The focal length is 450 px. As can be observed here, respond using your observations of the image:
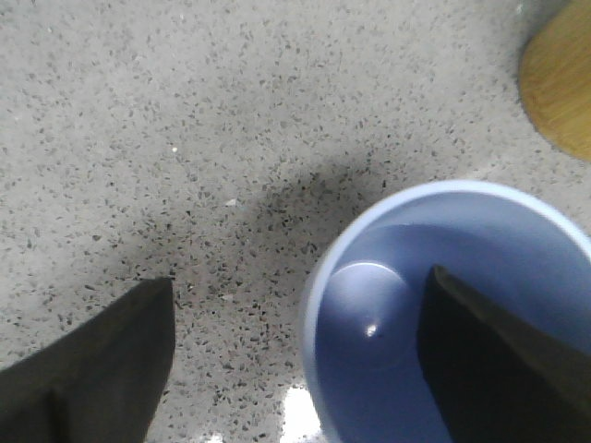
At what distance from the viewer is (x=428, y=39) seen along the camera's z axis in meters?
0.232

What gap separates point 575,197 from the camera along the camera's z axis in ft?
0.736

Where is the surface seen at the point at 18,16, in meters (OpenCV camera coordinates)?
(-0.131, -0.087, 0.215)

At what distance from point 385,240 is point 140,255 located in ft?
0.350

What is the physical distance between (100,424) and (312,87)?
178 mm

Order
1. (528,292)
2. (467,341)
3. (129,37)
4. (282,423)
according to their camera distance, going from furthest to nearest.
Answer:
(129,37) → (282,423) → (528,292) → (467,341)

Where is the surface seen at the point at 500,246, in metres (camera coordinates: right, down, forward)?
(0.060, 0.013, 0.133)

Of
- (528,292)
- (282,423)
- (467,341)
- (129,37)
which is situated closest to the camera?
(467,341)

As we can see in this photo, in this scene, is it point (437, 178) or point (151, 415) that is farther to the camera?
point (437, 178)

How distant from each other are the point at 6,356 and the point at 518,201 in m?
0.201

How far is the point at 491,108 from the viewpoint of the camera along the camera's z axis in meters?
0.228

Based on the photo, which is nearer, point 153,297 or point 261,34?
point 153,297

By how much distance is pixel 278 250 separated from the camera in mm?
207

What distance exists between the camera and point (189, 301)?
19.9cm

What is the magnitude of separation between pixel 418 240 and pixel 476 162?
0.261 ft

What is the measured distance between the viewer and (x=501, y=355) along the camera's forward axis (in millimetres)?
81

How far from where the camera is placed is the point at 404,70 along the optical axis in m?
0.228

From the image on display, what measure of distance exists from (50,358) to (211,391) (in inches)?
5.18

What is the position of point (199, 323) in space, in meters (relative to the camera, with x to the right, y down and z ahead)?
(-0.042, 0.053, 0.198)

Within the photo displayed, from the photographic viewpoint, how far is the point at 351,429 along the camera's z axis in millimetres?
111

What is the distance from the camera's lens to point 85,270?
7.77 inches

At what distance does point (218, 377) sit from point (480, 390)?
133 mm

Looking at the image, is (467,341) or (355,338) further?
(355,338)
